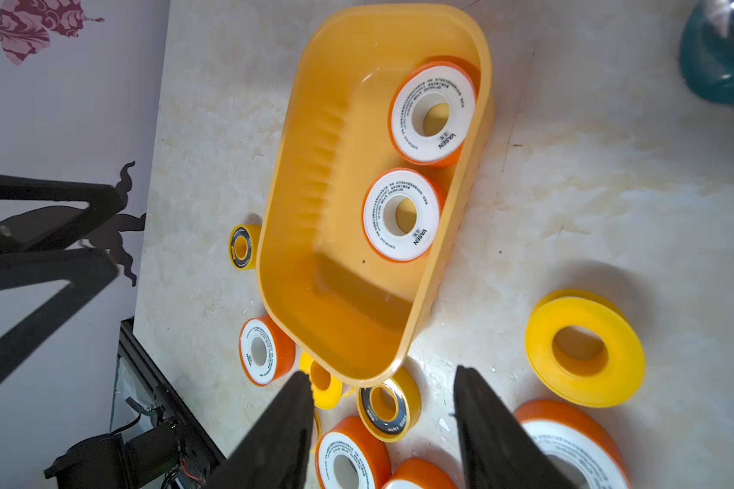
Operator: So how far away from us is the shallow yellow-orange plastic storage box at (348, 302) in this picture?
a) 13.9 cm
b) 28.9 cm
Robot: b
Operator: Gripper needs to face the white-faced tape spool at (400, 185). What's the shift across and up/down?
Robot: 1.1 cm to the right and 0.6 cm up
Operator: How should I move, left or right, to get my gripper in line with the yellow spool at (599, 382)?
a) right
b) left
Robot: a
Operator: The shallow yellow-orange plastic storage box right of the gripper?
a) Yes
b) No
Robot: b
Operator: How deep is the white-faced tape spool at (400, 185) relative to the fingertips, in the gripper's pointing direction?
a) 8.4 cm
b) 16.5 cm
c) 32.4 cm
d) 4.3 cm
Robot: b
